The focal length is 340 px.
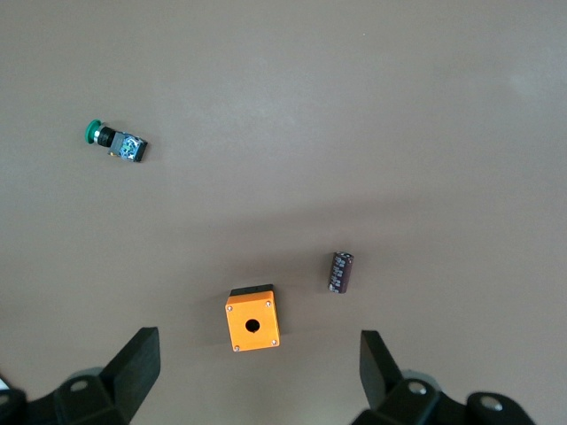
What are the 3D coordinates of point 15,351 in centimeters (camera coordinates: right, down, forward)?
(-46.4, 23.8, 58.4)

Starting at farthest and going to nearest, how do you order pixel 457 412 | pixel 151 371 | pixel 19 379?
pixel 19 379, pixel 151 371, pixel 457 412

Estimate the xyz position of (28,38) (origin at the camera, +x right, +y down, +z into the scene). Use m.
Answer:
(-0.377, -0.257, 0.499)

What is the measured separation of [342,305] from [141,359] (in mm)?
487

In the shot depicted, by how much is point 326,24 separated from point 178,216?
0.370 metres

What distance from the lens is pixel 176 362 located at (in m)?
0.595

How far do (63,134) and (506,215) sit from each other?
0.719 meters

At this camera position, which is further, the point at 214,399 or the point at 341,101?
the point at 214,399

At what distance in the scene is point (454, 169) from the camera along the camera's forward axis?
1.789ft

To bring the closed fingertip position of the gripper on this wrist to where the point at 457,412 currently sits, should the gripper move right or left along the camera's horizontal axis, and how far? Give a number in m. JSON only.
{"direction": "right", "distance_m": 0.062}

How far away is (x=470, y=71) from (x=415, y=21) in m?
0.113

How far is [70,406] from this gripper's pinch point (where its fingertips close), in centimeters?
8.4

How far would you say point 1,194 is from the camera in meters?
0.537

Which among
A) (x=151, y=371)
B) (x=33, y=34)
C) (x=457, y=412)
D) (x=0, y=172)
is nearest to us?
(x=457, y=412)

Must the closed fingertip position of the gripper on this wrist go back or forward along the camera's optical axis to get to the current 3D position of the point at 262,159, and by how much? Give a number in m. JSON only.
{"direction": "forward", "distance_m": 0.373}

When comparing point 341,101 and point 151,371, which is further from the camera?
point 341,101

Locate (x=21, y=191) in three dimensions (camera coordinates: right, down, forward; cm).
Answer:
(-41.8, -3.5, 53.8)

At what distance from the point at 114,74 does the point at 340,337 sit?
21.92 inches

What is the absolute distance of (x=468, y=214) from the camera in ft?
1.833

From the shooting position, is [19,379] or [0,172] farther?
[19,379]

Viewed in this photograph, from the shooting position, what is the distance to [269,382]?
0.605 meters

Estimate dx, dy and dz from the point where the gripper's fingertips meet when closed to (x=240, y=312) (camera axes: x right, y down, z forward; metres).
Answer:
(-0.057, 0.087, 0.349)

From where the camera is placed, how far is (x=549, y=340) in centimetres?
60.2

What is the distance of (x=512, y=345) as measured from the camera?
60.2 centimetres

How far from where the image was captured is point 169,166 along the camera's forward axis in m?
0.536

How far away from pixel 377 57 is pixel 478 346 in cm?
51.9

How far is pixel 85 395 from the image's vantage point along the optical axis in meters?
0.102
